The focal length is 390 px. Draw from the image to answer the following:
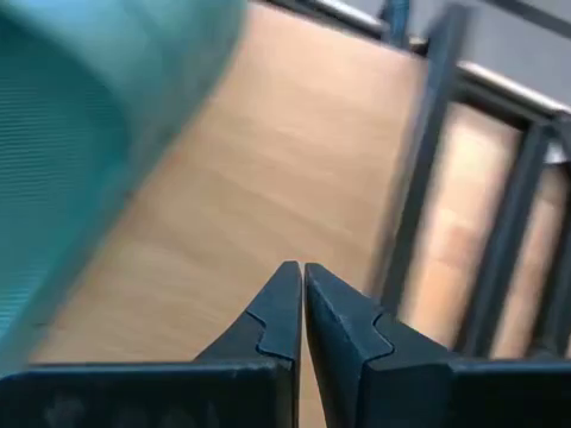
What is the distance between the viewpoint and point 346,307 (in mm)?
77

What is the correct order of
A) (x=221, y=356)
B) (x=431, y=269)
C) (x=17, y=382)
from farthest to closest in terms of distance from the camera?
1. (x=431, y=269)
2. (x=221, y=356)
3. (x=17, y=382)

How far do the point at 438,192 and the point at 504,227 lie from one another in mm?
58

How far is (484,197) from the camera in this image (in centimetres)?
32.9

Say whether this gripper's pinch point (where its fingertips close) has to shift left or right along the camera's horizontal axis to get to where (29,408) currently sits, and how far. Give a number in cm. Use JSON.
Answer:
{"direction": "left", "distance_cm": 3.0}

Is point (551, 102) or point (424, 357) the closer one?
point (424, 357)

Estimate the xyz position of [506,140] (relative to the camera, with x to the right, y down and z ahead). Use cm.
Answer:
(19.4, -6.4, 34.3)

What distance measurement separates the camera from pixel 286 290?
0.083 metres

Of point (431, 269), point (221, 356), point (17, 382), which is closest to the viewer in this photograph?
point (17, 382)

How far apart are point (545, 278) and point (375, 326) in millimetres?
316

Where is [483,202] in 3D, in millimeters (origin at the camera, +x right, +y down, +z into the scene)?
(166, -10, 328)

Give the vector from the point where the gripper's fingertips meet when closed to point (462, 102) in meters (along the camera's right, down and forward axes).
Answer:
(0.151, -0.118, 0.238)

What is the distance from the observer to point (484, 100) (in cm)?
33.9

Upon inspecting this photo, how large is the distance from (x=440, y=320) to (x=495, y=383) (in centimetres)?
29.2

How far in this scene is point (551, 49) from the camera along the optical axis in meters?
1.321

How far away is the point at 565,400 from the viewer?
3.6 centimetres

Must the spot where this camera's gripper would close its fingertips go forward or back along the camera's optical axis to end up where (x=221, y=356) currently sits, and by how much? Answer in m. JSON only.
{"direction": "back", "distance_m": 0.052}

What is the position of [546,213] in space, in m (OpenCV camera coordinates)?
(0.220, -0.001, 0.329)

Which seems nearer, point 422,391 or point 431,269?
point 422,391

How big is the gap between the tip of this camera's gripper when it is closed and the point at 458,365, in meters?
0.072

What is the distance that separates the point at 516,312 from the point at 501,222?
7.1 centimetres

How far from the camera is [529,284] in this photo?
0.315 metres

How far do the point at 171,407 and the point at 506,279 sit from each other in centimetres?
32.9

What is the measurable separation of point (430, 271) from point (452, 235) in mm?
36

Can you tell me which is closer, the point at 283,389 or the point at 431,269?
the point at 283,389

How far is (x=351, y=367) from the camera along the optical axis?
0.067m

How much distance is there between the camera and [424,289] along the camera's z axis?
1.002ft
